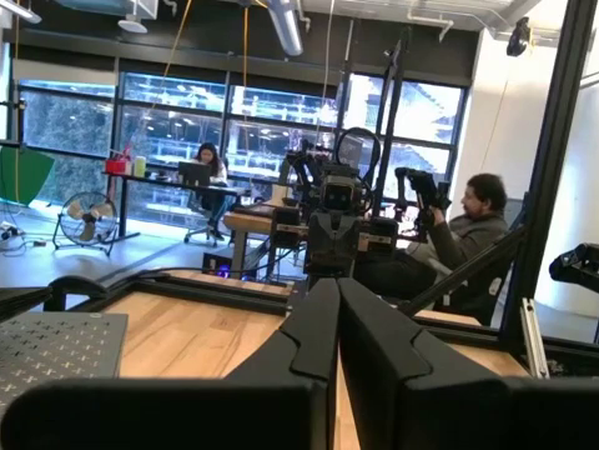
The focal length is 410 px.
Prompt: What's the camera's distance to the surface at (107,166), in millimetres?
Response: Its depth is about 4282 millimetres.

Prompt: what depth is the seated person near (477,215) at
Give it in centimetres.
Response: About 236.1 centimetres from the camera.

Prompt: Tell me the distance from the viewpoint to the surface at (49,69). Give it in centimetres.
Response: Depth: 472.2 centimetres.

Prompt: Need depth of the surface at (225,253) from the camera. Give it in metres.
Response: 2.823 metres, roughly.

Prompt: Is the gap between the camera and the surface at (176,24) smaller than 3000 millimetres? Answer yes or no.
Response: No.

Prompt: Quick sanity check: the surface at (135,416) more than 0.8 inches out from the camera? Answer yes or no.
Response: Yes.

